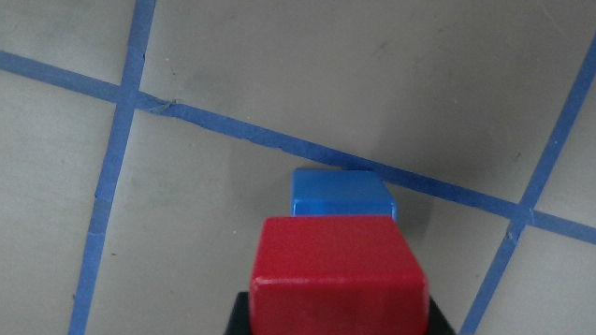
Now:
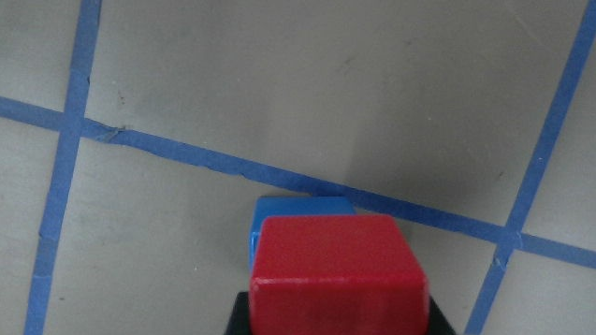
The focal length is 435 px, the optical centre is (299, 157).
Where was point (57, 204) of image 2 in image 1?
[112, 169]
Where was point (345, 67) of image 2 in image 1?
[380, 52]
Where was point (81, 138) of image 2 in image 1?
[136, 110]
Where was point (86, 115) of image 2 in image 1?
[141, 89]
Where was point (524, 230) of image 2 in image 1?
[536, 208]
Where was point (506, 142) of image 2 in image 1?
[525, 126]
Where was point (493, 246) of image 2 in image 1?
[507, 221]
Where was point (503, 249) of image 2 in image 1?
[516, 224]
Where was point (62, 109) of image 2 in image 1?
[119, 83]
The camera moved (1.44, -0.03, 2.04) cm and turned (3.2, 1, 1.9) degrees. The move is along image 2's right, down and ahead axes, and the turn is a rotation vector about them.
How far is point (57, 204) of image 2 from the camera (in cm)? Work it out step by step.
Match in image 1: (112, 169)
Lens distortion: small
With the camera's turn undone = (112, 169) rotated by (-3.2, -1, -1.9) degrees = (103, 200)
Shift in x = 103 - 57 = 46 px
Pixels from centre = 103 - 299 = -196 px
Depth = (focal length * move right - pixels from centre * move ahead) / shift = (435 * 1.44 - (-196) * 2.04) / 46 = (626.4 - (-399.84)) / 46 = 1026.24 / 46 = 22.3 cm
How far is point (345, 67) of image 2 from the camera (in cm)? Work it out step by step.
Match in image 1: (380, 52)
Lens distortion: small
With the camera's turn undone = (380, 52) rotated by (-3.2, -1, -1.9) degrees = (368, 75)
Shift in x = 368 - 345 = 23 px
Pixels from centre = 368 - 299 = 69 px
Depth = (focal length * move right - pixels from centre * move ahead) / shift = (435 * 1.44 - 69 * 2.04) / 23 = (626.4 - 140.76) / 23 = 485.64 / 23 = 21.1 cm
